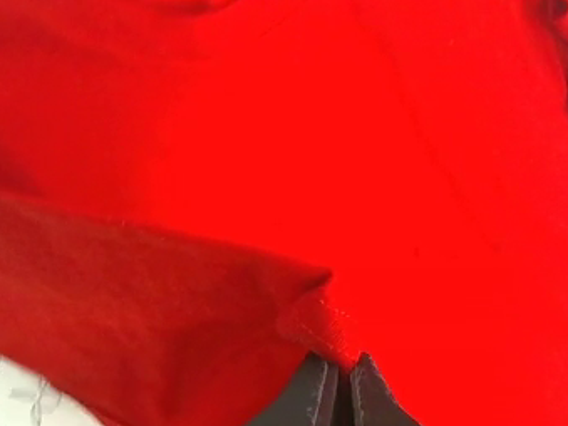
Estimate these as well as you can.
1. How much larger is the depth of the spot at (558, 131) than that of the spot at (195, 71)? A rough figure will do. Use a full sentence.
Relative to the camera, the spot at (558, 131) is deeper than the spot at (195, 71) by 15 cm.
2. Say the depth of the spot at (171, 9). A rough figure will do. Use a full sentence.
The distance between the lens and the spot at (171, 9) is 27 cm.
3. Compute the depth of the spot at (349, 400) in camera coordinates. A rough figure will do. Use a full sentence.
The camera sees the spot at (349, 400) at a depth of 11 cm.
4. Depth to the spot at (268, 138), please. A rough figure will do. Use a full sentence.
The camera's distance to the spot at (268, 138) comes out to 30 cm.
